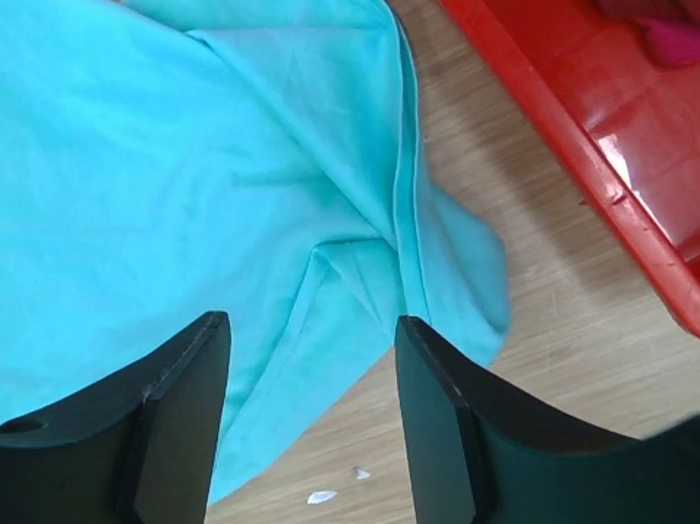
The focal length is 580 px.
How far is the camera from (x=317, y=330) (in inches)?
13.03

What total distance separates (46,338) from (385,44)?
0.281 m

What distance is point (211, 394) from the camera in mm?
128

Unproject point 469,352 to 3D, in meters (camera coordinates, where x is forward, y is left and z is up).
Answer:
(0.295, -0.060, -0.046)

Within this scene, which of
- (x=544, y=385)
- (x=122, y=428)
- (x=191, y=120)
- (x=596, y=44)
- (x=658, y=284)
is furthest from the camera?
(x=191, y=120)

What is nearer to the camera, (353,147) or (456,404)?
(456,404)

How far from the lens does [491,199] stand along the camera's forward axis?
0.309 meters

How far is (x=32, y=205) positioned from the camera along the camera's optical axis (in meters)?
0.360

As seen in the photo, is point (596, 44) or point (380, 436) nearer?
point (596, 44)

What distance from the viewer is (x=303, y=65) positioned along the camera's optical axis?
0.319 m

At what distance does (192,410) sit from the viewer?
0.108 m

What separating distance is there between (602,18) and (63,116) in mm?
314

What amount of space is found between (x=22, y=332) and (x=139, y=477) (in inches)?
13.67

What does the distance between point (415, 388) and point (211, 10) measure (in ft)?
0.934

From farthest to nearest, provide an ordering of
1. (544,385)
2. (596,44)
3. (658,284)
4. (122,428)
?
(544,385)
(596,44)
(658,284)
(122,428)

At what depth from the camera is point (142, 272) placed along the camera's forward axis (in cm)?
34.9

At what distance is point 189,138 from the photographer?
33.7 cm

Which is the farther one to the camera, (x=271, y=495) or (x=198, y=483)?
(x=271, y=495)

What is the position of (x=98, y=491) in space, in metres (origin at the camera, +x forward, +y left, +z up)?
(0.063, 0.029, -0.026)

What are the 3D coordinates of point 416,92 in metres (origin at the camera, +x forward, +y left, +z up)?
(0.303, -0.035, 0.089)

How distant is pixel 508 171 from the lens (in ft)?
1.005

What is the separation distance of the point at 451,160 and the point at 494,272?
64 mm

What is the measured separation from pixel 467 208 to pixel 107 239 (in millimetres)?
219
